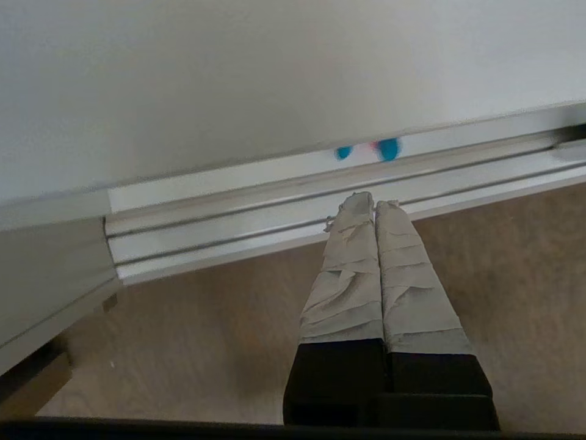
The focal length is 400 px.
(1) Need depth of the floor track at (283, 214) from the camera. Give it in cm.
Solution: Around 59.9 cm.
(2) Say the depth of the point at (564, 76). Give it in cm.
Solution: Depth: 18.0 cm.
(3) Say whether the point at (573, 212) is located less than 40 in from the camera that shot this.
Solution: yes
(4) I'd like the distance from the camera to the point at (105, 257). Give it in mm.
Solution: Depth: 540 mm.
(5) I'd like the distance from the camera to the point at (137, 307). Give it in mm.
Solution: Looks like 628 mm.
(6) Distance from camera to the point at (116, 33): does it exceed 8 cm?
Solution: yes
